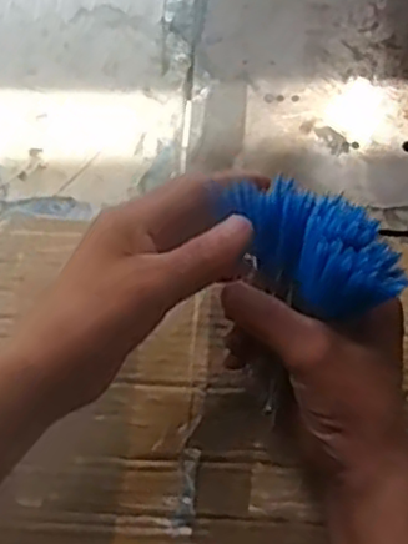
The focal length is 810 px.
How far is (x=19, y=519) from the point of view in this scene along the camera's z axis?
0.485 m

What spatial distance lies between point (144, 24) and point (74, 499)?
37.5cm

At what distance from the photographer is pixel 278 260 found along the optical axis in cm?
44.3

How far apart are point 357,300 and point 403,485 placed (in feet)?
0.318

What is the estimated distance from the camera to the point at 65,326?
39.6 centimetres

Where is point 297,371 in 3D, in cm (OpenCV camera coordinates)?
(4.9, 5.0, 42.7)

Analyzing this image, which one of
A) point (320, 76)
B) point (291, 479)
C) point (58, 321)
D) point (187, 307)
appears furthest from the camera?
point (320, 76)

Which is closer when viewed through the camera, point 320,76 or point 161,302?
point 161,302

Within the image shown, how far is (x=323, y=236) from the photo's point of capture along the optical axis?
40.3 centimetres

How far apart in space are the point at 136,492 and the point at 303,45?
34.7 cm

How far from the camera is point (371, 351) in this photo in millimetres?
439

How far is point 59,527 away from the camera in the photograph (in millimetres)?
484

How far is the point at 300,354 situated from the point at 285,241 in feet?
0.197

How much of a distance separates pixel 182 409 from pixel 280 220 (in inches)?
5.60

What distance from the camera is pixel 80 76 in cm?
63.5

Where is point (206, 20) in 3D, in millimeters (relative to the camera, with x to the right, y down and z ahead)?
(2, -205, 645)

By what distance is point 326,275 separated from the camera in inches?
16.03

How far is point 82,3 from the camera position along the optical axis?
673 mm

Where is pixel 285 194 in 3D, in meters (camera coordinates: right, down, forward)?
(0.043, -0.042, 0.431)

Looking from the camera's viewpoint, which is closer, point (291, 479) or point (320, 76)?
point (291, 479)

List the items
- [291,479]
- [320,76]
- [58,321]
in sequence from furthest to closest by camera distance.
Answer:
[320,76], [291,479], [58,321]

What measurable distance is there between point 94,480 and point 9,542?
0.056 m

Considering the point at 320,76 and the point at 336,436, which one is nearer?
the point at 336,436
